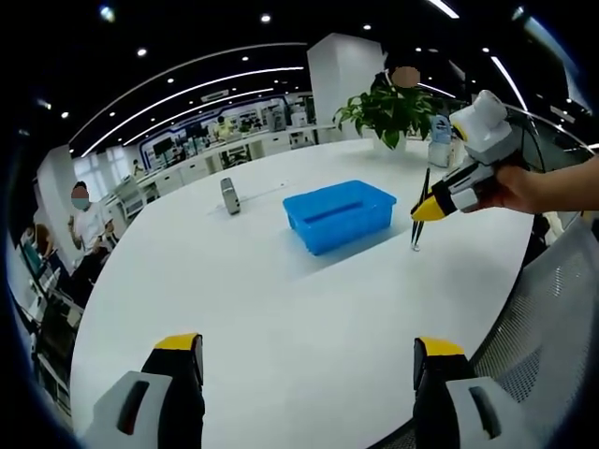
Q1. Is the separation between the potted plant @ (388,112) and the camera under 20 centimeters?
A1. Nope.

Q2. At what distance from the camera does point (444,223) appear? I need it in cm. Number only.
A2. 32.0

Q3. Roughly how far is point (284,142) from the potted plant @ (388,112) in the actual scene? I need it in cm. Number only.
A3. 225.2

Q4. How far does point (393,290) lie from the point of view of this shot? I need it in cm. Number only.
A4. 22.4

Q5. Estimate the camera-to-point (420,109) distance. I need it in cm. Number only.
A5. 49.6

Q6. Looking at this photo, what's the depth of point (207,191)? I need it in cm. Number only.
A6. 68.1

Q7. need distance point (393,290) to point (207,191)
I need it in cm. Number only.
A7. 73.1

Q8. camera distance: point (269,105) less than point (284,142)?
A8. Nope.

